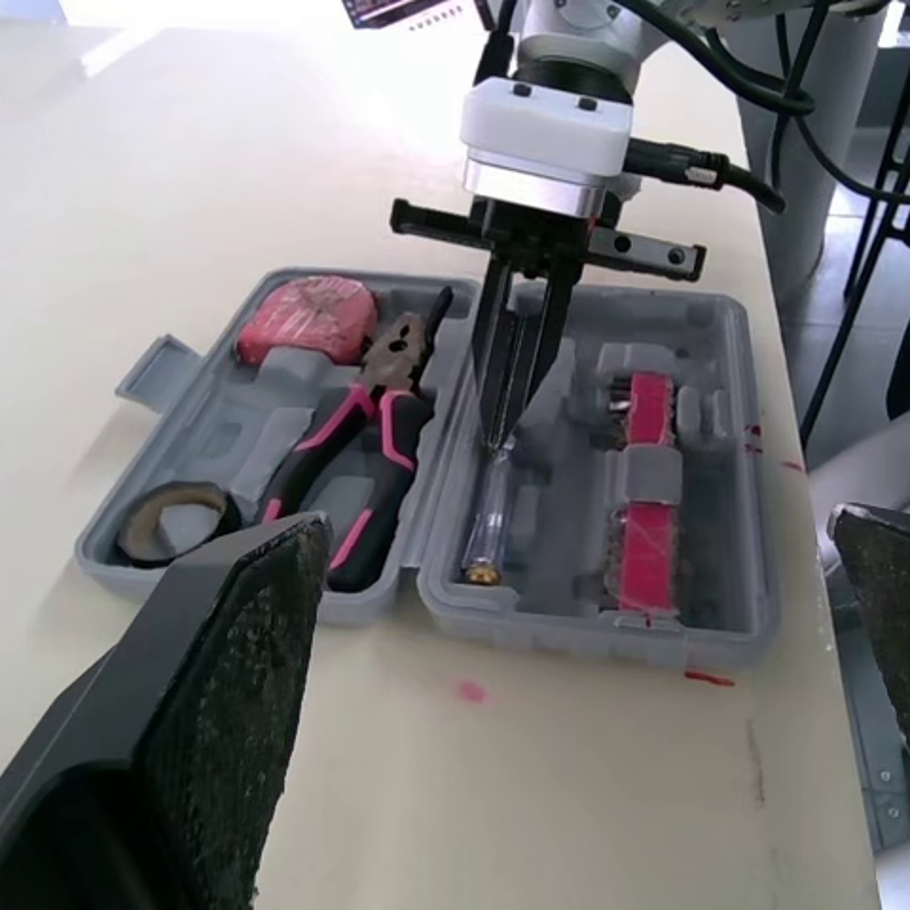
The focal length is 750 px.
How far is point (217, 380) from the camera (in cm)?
32.1
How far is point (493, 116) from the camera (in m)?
0.199
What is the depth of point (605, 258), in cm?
25.9
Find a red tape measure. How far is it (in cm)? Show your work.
Location: (302, 319)
Edge pixels: (246, 322), (375, 319)
Size in pixels = sqrt((375 - 246)^2 + (322 - 319)^2) = 129 px
True size: about 5.8 cm
Distance = focal length * true size / size in pixels = 750 * 5.8 / 129 = 33.7 cm
